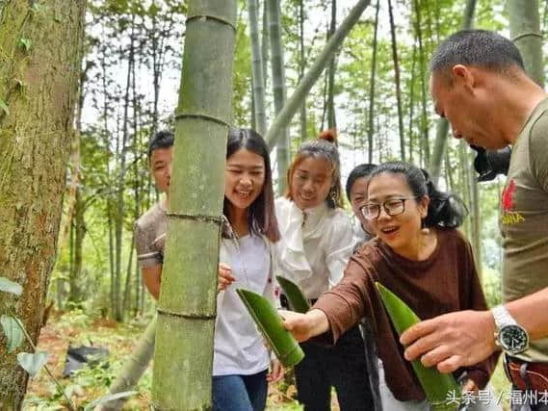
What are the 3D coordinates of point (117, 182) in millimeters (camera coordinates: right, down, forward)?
(-1790, -264, 5744)

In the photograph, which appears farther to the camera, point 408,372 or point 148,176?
point 148,176

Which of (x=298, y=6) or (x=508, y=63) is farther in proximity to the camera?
(x=298, y=6)

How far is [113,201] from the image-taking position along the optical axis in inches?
251

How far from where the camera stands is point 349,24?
9.01 feet

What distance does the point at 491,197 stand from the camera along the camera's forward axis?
48.9 ft

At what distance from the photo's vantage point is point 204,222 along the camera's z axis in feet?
3.15

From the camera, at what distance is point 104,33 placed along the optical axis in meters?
5.81

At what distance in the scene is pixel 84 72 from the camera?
17.8 ft

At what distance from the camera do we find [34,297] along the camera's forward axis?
1030mm

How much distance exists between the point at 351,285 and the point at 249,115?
20.3ft

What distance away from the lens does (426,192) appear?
147cm

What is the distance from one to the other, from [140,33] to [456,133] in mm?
5562

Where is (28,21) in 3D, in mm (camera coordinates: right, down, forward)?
(-513, -384, 1056)

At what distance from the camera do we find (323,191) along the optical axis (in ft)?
6.34

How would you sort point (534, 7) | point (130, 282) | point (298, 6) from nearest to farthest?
point (534, 7)
point (298, 6)
point (130, 282)

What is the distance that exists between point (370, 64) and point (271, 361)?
6421 millimetres

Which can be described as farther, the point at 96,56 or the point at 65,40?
the point at 96,56

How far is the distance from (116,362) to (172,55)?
12.5 ft

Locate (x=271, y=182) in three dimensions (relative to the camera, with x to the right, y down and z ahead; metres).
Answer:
(-0.01, -0.07, 1.52)

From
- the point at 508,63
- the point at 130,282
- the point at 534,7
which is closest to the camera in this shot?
the point at 508,63

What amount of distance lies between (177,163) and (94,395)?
97.0 inches

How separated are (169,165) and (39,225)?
2.72 ft
